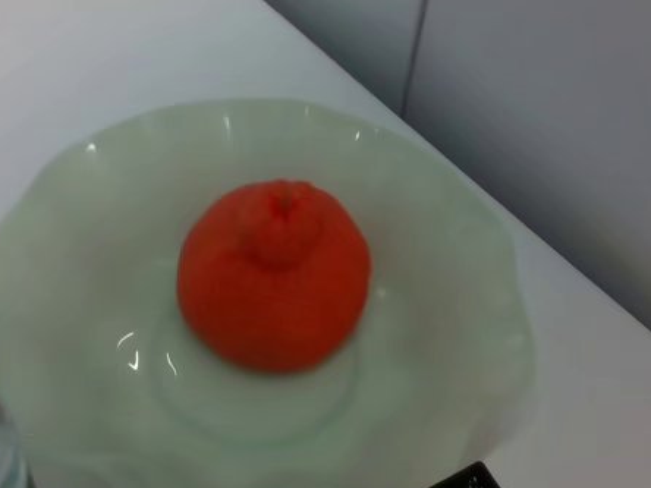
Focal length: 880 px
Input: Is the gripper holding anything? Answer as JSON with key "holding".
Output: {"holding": null}
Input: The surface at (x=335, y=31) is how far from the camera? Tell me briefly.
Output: The camera depth at the surface at (x=335, y=31) is 55.6 centimetres.
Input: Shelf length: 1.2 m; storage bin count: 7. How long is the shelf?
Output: 1.2 m
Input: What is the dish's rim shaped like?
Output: Wavy, scalloped edge
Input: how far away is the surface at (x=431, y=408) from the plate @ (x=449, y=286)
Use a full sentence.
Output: The Euclidean distance from the plate @ (x=449, y=286) to the surface at (x=431, y=408) measures 6.6 centimetres.
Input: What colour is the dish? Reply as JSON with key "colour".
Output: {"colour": "pale green"}
